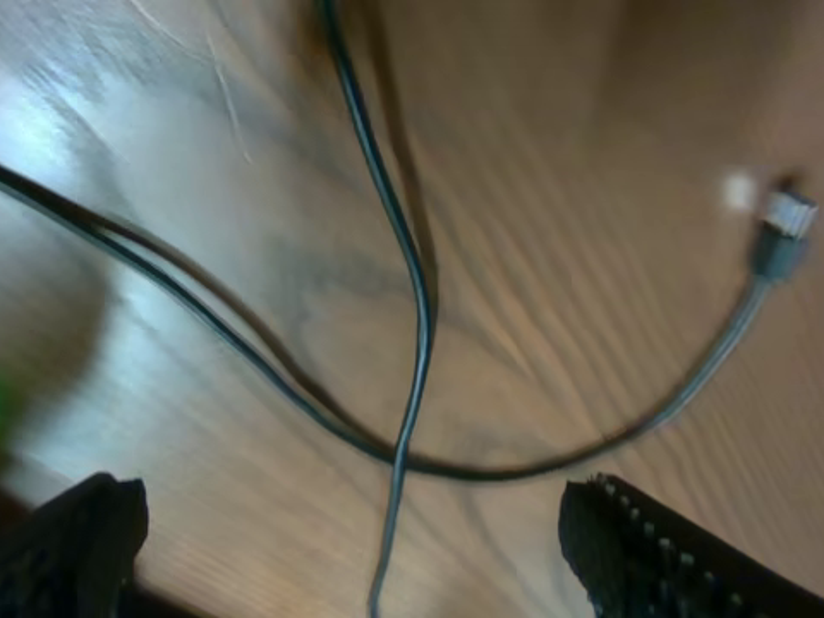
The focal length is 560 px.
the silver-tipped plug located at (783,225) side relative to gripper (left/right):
Right
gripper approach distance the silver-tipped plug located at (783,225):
11.7 cm
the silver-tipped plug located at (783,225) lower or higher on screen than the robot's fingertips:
Higher
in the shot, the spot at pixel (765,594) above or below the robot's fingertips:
Below
